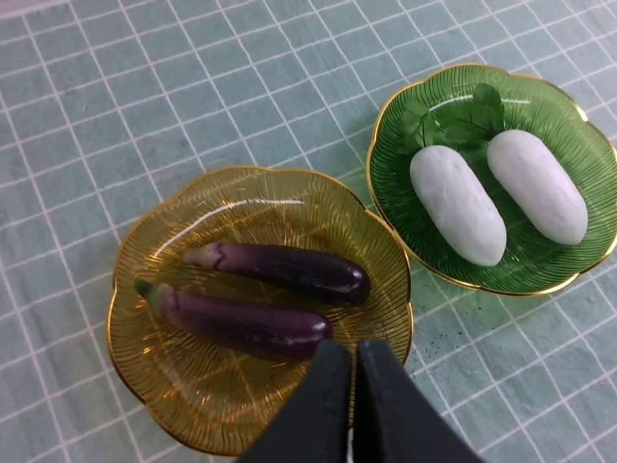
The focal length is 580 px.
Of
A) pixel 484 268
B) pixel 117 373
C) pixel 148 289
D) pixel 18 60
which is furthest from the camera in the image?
pixel 18 60

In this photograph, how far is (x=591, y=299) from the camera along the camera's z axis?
53.5 centimetres

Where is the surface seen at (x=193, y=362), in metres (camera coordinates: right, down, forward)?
(-0.096, 0.109, 0.490)

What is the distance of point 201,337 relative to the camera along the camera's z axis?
486 mm

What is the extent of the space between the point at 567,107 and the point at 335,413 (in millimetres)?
580

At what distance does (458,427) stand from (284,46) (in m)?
0.423

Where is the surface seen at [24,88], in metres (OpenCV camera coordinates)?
(-0.276, -0.140, 0.589)

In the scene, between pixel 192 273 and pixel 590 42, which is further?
pixel 590 42

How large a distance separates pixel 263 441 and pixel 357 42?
615mm

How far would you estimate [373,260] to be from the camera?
52.3cm

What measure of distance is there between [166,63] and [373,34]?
22.6cm

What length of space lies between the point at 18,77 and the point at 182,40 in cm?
16.2

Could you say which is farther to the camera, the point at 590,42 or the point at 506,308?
the point at 590,42

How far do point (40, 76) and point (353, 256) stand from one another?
35.8cm

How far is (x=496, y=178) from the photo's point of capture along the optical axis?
22.18 inches

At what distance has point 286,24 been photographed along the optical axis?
0.645 meters

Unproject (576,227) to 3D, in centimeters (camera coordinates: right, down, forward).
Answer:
(24.6, -0.3, 52.2)

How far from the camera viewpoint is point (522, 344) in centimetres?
50.9

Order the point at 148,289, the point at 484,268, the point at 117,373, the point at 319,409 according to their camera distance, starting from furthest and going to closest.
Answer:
the point at 484,268
the point at 148,289
the point at 117,373
the point at 319,409

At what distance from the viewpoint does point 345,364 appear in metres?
0.101

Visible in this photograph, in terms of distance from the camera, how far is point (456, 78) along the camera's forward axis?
58.3cm

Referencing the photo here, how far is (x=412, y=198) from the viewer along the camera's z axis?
1.842 feet

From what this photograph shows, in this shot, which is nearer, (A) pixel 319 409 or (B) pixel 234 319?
(A) pixel 319 409
